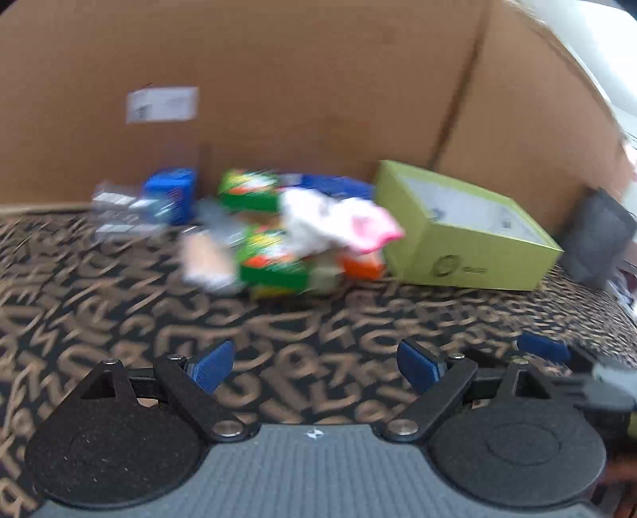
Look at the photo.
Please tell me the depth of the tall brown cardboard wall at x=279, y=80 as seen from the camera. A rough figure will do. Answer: It's roughly 29 centimetres from the lens.
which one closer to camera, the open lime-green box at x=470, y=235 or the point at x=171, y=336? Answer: The point at x=171, y=336 is closer.
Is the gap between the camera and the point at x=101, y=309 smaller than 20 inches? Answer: Yes.
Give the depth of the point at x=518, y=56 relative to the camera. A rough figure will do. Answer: It's about 30 centimetres away.
